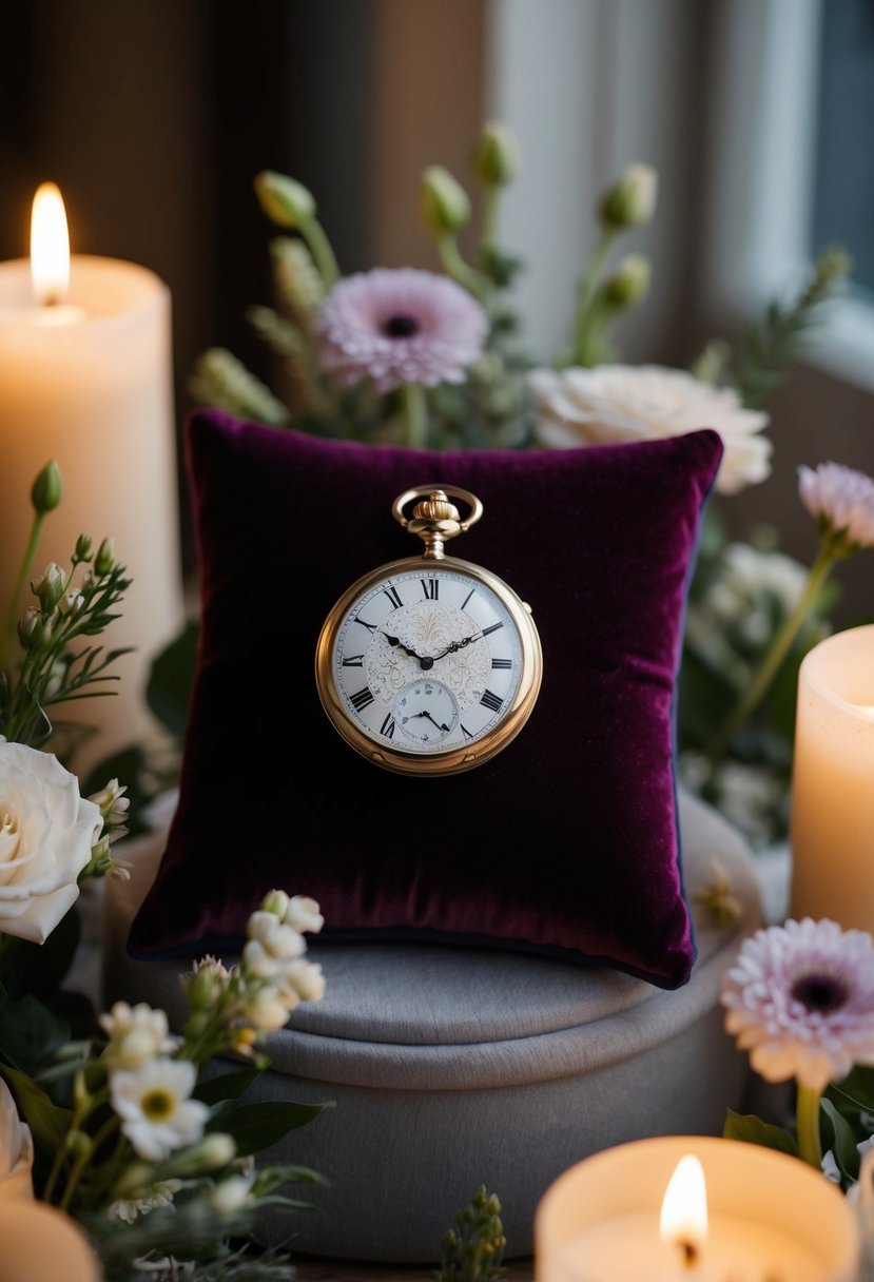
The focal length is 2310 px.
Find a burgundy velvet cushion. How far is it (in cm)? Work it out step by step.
Pixel: (493, 817)
Edge pixels: (180, 791), (683, 612)
Size in the image = √((683 - 180)² + (791 - 612)²) = 534 px
Actual size ≈ 12.4 cm
Distance from the camera = focal length × actual size / size in the image = 2310 × 12.4 / 534 = 53.6 cm
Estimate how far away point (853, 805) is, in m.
0.540
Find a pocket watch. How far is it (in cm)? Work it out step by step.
Pixel: (428, 652)
Edge pixels: (421, 775), (444, 485)
Size in the image = √((444 - 421)² + (775 - 485)²) = 291 px
Actual size ≈ 6.7 cm
Distance from the camera = focal length × actual size / size in the image = 2310 × 6.7 / 291 = 53.2 cm
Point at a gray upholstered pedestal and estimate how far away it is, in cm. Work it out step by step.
Pixel: (473, 1063)
Edge pixels: (109, 996), (724, 1032)
Size in the image = √((724 - 109)² + (1032 - 996)²) = 616 px
Actual size ≈ 14.0 cm
Distance from the camera = focal length × actual size / size in the image = 2310 × 14.0 / 616 = 52.5 cm
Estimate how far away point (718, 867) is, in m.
0.574
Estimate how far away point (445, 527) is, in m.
0.540
